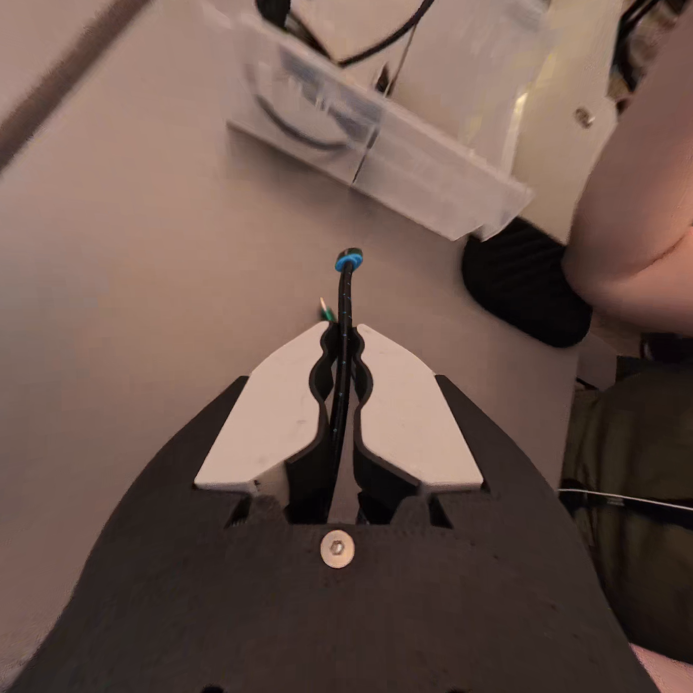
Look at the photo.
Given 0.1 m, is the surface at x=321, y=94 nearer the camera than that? Nope.
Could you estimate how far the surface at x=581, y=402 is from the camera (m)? 0.433
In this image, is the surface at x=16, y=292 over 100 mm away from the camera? Yep.
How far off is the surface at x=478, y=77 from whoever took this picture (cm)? 34.0
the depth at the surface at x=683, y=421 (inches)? 12.2
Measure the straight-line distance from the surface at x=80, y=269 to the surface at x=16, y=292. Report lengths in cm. 4.1
